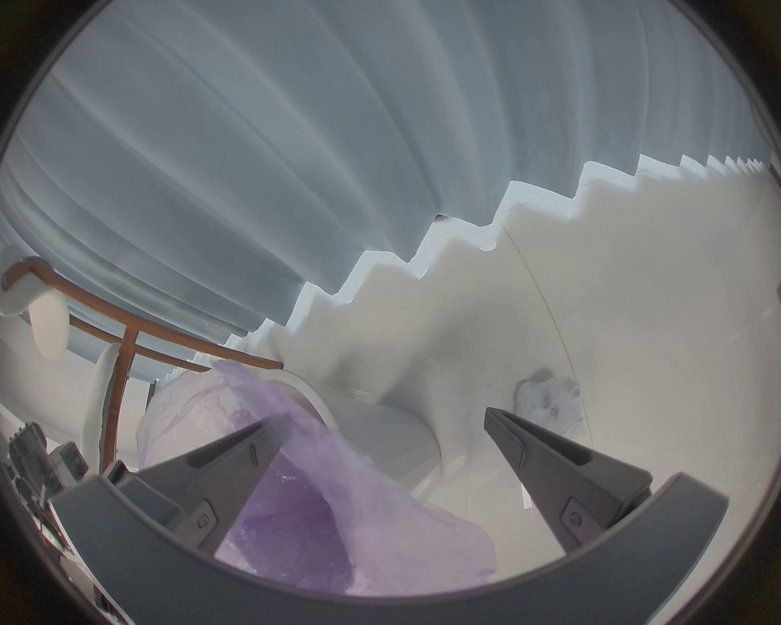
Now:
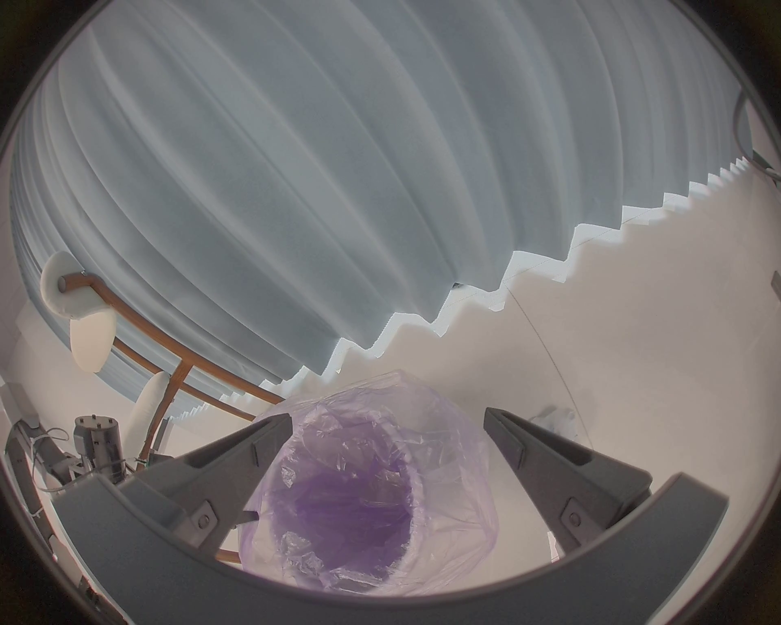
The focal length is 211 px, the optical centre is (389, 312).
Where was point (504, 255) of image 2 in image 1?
[500, 185]
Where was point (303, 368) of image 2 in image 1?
[266, 320]
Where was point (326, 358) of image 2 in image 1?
[290, 306]
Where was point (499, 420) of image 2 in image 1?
on the gripper
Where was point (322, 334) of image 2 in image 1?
[284, 279]
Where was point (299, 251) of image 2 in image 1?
[239, 179]
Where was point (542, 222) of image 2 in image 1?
[549, 149]
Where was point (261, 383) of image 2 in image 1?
[227, 340]
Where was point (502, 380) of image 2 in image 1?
[491, 334]
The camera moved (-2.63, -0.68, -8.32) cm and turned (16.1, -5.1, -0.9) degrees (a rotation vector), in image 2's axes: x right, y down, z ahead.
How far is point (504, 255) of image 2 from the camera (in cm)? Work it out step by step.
Same point in image 1: (500, 185)
Lens distortion: too large to triangulate
Estimated depth ≈ 45.9 cm
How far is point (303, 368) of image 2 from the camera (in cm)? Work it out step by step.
Same point in image 1: (266, 320)
Lens distortion: too large to triangulate
Estimated depth ≈ 75.4 cm
